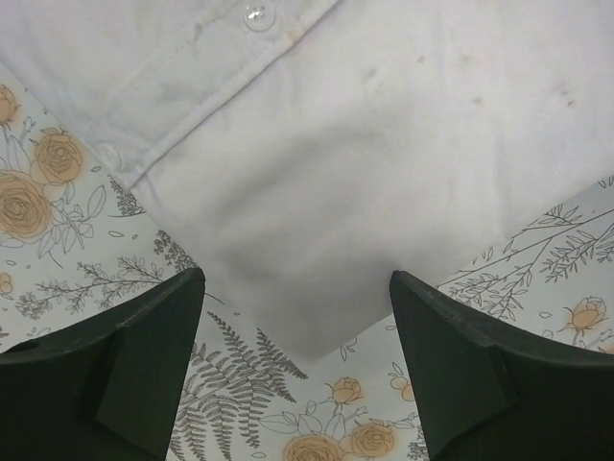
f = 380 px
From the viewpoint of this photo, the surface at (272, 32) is 13 cm away.
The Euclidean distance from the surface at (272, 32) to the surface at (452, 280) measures 15 cm.
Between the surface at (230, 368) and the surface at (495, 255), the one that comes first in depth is the surface at (495, 255).
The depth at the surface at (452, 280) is 20 cm.
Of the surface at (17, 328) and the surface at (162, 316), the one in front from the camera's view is the surface at (162, 316).
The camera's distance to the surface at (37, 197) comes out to 21 cm.
